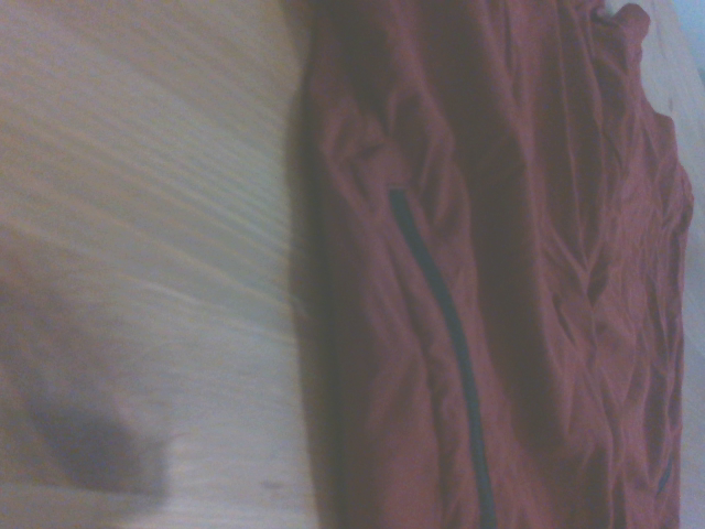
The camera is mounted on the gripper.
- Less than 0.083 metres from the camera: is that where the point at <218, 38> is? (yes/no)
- no
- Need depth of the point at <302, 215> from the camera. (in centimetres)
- 19.6 centimetres
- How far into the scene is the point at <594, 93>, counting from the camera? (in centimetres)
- 36.2 centimetres
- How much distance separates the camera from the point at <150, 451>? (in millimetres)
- 150 millimetres
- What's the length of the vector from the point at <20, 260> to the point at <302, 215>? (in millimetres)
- 84 millimetres
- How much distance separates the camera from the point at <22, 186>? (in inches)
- 5.2 inches
